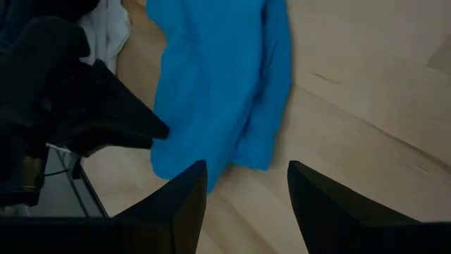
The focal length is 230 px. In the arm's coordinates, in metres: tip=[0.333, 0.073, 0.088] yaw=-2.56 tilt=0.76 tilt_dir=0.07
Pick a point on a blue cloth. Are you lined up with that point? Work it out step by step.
Blue cloth: at (221, 97)
Where the gripper would land if it went straight down: (317, 150)
Gap right in the picture ≈ -0.085 m
Gap up in the picture ≈ 0.046 m
Picture right, in the arm's axes = (cos(yaw), sin(yaw)) = (cos(-2.56), sin(-2.56)) = (-0.836, -0.549)
Picture up, in the arm's axes = (-sin(yaw), cos(yaw)) = (0.549, -0.836)
Move = gap right × picture right + gap up × picture up = -0.085 × (-0.836, -0.549) + 0.046 × (0.549, -0.836) = (0.096, 0.008) m
Goal = tip + move = (0.333, 0.073) + (0.096, 0.008) = (0.429, 0.081) m
Distance to move = √(0.096² + 0.008²) = 0.096 m
Lined up (within 0.02 m)? 0.096 ≥ 0.02, so no
